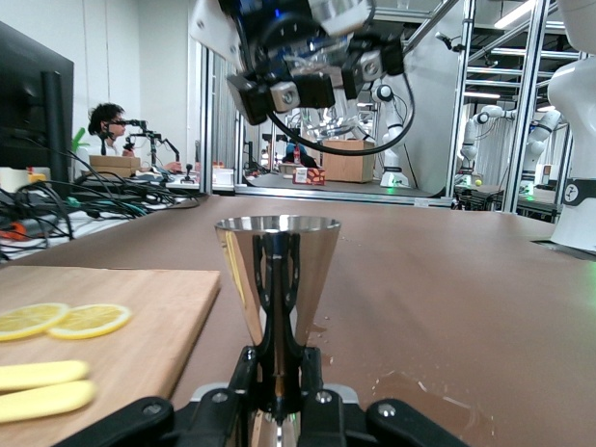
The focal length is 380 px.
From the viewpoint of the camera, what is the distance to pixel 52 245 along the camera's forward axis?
611mm

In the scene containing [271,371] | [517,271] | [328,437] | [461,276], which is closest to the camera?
[328,437]

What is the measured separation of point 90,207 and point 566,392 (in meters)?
0.937

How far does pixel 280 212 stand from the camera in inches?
44.08

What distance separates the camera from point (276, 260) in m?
0.124

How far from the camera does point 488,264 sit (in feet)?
2.057

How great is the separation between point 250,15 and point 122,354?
28.6 centimetres

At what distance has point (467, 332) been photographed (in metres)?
0.357

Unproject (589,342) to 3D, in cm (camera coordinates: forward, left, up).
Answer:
(34.9, -27.9, -11.4)

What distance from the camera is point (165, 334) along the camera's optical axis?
0.934ft

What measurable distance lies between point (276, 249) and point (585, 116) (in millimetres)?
882

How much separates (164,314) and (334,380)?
6.11 inches

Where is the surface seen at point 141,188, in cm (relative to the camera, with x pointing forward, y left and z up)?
(116.4, 48.6, 10.9)

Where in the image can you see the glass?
(315, 60)

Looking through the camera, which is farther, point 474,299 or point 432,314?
point 474,299

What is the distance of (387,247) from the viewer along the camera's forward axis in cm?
72.2

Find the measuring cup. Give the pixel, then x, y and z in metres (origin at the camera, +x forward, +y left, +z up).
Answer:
(277, 282), at (0.126, 0.007, -0.020)

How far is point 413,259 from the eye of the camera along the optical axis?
63.6 cm

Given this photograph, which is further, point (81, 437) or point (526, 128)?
point (526, 128)
